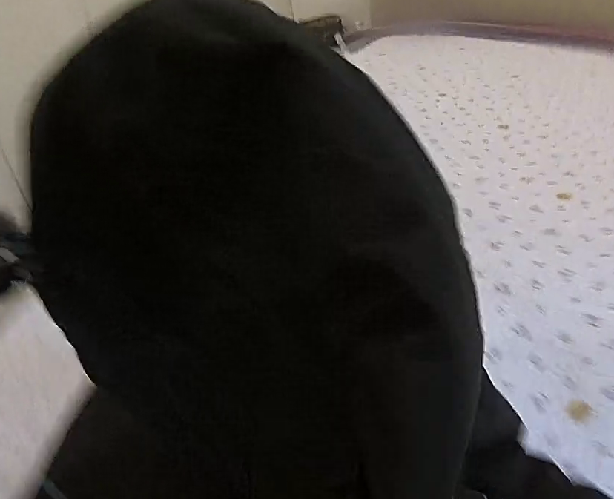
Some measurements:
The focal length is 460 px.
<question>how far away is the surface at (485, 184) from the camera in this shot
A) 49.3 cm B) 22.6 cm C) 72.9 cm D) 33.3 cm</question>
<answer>A</answer>
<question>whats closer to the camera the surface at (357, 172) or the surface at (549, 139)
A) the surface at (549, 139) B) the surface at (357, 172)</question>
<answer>B</answer>
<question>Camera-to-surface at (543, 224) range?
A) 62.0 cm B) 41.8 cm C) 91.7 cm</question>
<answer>B</answer>
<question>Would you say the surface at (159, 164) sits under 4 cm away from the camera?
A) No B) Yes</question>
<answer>A</answer>
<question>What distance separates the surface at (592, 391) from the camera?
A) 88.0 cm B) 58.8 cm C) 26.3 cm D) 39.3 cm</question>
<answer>C</answer>
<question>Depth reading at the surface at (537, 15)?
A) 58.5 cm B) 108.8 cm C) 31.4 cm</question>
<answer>B</answer>
